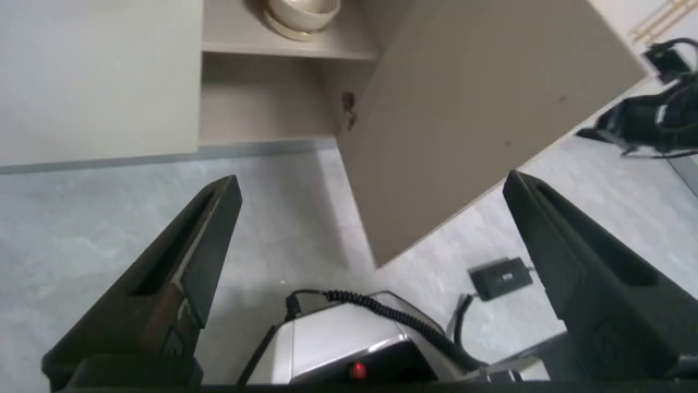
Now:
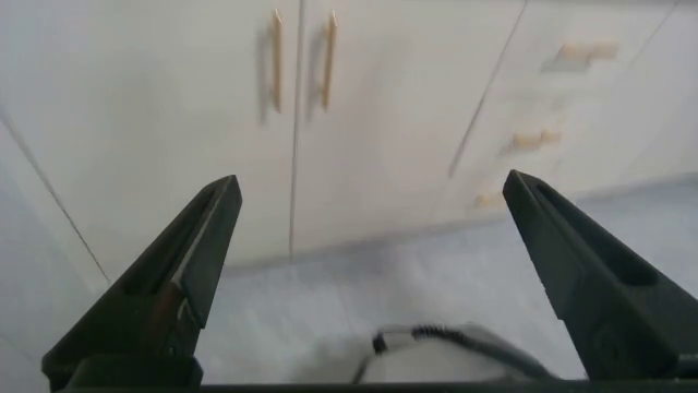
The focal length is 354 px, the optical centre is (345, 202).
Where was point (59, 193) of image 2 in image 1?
out of view
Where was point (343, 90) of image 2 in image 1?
out of view
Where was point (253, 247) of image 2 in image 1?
[156, 142]
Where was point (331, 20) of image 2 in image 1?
out of view
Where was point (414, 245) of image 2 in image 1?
[334, 160]
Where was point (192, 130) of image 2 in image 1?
out of view
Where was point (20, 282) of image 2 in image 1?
out of view
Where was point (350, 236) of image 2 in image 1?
[267, 143]
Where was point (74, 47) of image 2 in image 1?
out of view
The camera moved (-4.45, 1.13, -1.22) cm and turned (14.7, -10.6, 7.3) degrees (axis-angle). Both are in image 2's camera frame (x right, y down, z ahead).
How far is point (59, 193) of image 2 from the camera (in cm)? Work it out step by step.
In image 1: out of view, so can't triangulate
Depth ≈ 54.3 cm
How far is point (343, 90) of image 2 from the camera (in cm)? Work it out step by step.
In image 1: out of view, so can't triangulate
Depth ≈ 58.2 cm
